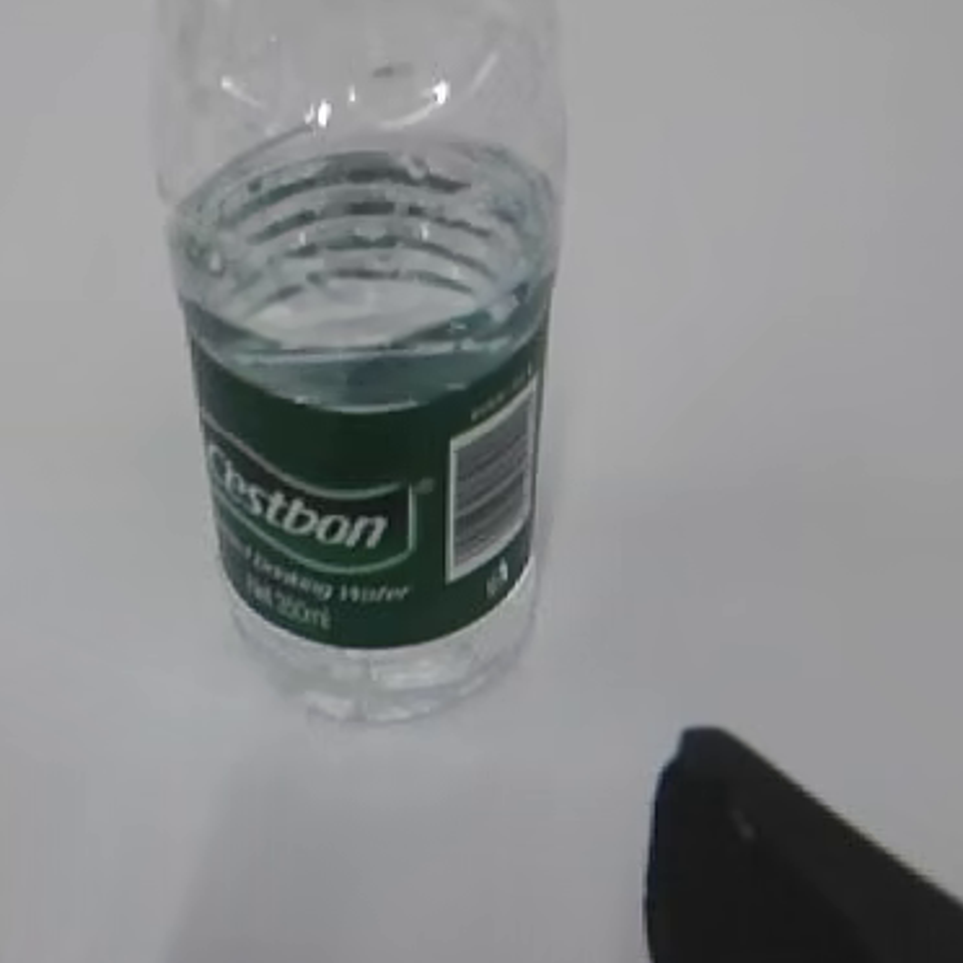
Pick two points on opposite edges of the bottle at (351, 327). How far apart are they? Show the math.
Real size ≈ 5.4 cm
Opposite edges: (187, 327), (547, 327)
Size in the image = 547 - 187 = 360 px
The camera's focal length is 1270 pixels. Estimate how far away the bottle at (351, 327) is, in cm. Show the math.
Distance from the camera = focal length · real size / size in the image = 1270 · 5.4 / 360 = 19.1 cm
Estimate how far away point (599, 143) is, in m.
0.380
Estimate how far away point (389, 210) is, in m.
0.171
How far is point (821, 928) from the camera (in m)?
0.085
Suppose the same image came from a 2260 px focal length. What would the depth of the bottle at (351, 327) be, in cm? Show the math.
Distance from the camera = focal length · real size / size in the image = 2260 · 5.4 / 360 = 33.9 cm
